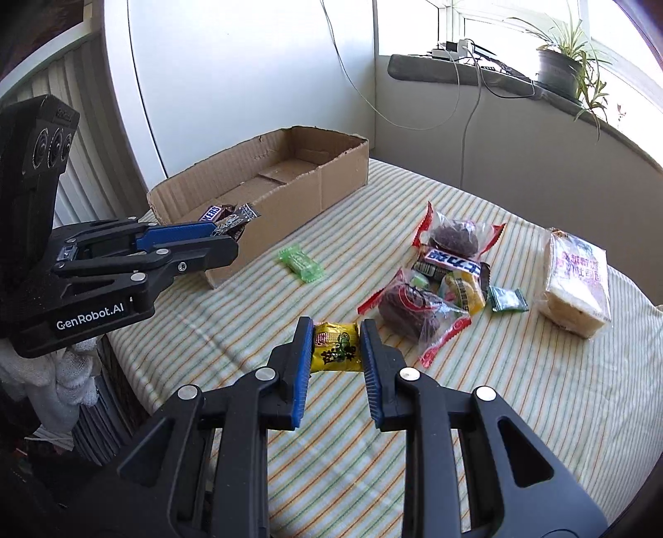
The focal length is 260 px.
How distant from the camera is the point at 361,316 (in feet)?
0.649

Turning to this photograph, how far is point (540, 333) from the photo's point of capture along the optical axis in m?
0.166

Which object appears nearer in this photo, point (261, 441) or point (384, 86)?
point (261, 441)

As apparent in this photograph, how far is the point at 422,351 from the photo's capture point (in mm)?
158

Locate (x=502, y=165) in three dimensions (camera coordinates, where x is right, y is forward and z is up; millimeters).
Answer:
(429, 512, 243)

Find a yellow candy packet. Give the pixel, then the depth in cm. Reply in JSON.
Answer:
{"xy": [336, 347], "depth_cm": 11.3}

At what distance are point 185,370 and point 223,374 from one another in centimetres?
3.6

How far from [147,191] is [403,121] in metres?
0.665

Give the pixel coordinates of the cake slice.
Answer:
(577, 282)

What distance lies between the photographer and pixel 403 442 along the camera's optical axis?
0.418 feet

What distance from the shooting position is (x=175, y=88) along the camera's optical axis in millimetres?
277

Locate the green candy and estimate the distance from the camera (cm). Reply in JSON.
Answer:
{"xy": [301, 263], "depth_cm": 23.5}

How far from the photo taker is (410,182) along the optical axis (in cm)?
34.3

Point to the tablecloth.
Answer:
[545,393]

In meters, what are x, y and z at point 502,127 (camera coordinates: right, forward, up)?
(0.411, 0.453, 0.324)

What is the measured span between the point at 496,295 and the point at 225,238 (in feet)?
0.717

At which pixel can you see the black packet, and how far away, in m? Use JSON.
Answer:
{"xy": [240, 219], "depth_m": 0.150}

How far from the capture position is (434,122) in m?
0.577

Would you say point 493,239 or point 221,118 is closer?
point 493,239

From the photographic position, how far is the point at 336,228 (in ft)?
0.913

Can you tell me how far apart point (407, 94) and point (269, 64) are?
0.397 m

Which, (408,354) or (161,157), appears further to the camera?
(161,157)

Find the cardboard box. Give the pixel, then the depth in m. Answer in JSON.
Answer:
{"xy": [332, 182], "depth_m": 0.280}
